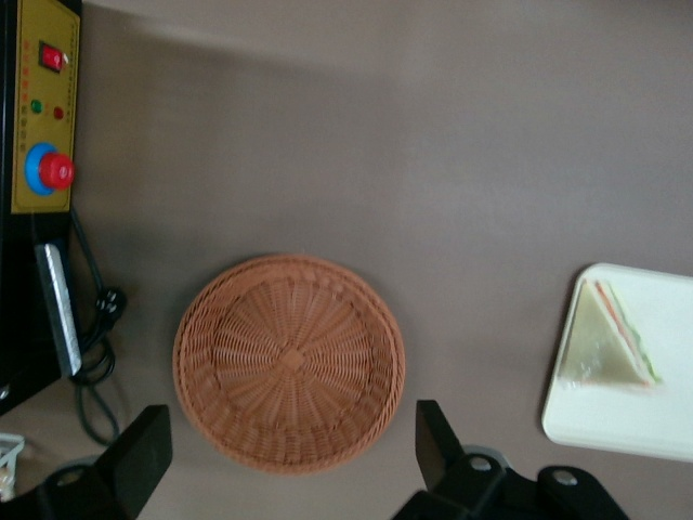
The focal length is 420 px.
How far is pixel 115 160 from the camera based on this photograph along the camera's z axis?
0.535 meters

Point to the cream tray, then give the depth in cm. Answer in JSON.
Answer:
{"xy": [639, 424], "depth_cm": 61.0}

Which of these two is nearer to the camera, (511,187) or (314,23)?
(314,23)

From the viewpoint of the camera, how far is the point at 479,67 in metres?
0.528

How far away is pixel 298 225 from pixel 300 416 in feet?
0.865

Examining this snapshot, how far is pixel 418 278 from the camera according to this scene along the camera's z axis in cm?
57.0

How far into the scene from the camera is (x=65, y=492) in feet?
0.314

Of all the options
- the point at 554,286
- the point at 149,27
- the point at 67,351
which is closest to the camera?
the point at 67,351

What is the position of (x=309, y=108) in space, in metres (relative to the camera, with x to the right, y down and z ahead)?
(-0.051, -0.199, 0.531)

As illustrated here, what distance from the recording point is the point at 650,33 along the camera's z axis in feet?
1.728

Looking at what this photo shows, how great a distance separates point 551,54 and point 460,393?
46.6cm

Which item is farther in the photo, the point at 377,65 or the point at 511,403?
the point at 511,403

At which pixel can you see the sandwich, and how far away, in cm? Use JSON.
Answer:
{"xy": [606, 351], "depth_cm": 59.0}

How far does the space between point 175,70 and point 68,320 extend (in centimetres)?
32.4

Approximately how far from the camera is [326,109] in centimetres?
53.2

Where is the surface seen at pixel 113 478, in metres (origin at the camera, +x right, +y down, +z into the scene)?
(-0.062, 0.056, 0.109)

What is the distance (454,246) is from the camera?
56.4cm

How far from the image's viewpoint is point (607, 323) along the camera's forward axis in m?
0.584

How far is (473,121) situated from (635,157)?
0.727ft

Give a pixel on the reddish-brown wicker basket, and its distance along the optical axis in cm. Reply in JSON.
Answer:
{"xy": [289, 361], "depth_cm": 57.0}
